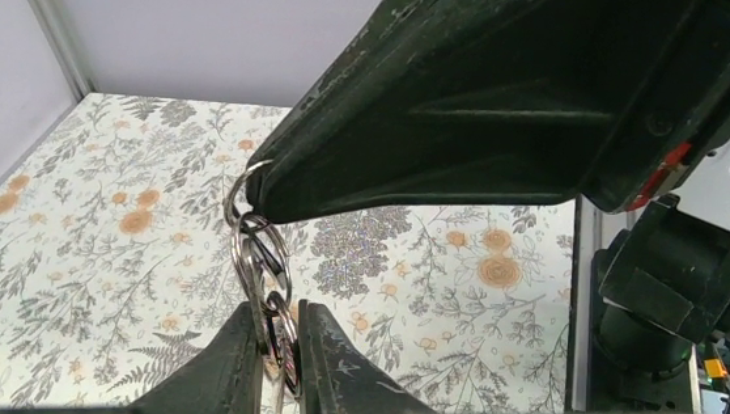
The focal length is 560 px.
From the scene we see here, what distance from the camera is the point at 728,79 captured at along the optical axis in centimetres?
11.9

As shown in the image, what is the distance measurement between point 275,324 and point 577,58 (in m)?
0.087

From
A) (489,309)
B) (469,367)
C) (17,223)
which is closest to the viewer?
(469,367)

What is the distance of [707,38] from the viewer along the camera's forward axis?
0.116 metres

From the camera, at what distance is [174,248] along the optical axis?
0.598 m

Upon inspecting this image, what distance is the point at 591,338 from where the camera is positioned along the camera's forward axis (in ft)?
1.577

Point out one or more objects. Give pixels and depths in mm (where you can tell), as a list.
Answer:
- keys [268, 332]: 119 mm
- keyring [258, 258]

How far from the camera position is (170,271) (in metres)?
0.573

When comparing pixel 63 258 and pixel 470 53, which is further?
pixel 63 258

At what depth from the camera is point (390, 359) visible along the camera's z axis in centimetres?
48.6

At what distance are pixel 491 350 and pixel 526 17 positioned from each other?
0.418 meters

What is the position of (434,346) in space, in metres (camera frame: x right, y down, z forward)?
(0.060, 0.122, 0.494)

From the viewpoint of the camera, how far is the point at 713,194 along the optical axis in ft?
1.230

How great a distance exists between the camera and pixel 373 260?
570 mm

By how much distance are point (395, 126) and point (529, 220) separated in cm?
50.4

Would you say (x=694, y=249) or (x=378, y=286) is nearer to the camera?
(x=694, y=249)

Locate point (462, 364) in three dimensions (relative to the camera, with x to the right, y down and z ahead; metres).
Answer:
(0.081, 0.134, 0.481)

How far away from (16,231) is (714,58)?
713mm
